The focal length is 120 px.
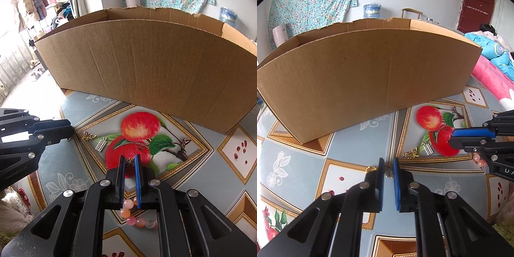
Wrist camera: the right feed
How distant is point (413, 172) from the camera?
0.122 meters

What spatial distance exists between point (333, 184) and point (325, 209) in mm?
61

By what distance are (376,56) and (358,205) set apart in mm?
108

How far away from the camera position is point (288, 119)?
9.4 cm

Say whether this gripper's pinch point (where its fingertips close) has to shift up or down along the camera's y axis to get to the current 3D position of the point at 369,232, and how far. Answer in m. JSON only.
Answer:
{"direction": "down", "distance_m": 0.059}

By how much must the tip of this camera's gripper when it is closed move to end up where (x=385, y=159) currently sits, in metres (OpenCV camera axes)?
(-0.001, -0.006, 0.001)

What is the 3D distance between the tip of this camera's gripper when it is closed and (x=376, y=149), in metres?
0.020

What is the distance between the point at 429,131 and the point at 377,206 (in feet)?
0.382

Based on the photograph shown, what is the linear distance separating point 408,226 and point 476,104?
243 mm

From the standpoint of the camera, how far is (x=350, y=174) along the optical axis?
0.118 metres

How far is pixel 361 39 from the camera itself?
0.070 meters

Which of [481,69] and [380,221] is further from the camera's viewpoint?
[481,69]

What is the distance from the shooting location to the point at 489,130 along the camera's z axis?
102 mm

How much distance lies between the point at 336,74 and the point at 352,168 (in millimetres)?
94

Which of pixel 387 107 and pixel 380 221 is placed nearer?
pixel 380 221

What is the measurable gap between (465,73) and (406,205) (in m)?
0.208

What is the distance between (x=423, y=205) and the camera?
0.195 feet

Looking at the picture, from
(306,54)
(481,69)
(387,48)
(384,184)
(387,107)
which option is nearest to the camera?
(306,54)

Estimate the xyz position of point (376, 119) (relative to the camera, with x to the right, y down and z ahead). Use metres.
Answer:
(-0.012, -0.012, 0.161)

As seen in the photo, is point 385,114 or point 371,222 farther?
point 385,114

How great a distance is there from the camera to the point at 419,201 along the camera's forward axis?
2.47 inches

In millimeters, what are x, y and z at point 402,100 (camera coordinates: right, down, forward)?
(22, -36, 155)

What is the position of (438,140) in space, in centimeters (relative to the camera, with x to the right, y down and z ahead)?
(6.8, 1.5, 14.6)

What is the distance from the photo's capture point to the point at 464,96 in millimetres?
206

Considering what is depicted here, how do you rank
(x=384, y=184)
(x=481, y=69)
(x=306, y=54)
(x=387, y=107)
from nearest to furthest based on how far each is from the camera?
(x=306, y=54) → (x=384, y=184) → (x=387, y=107) → (x=481, y=69)

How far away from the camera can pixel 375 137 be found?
0.475 ft

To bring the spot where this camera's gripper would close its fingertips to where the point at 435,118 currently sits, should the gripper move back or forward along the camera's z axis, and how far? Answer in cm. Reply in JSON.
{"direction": "forward", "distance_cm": 3.7}
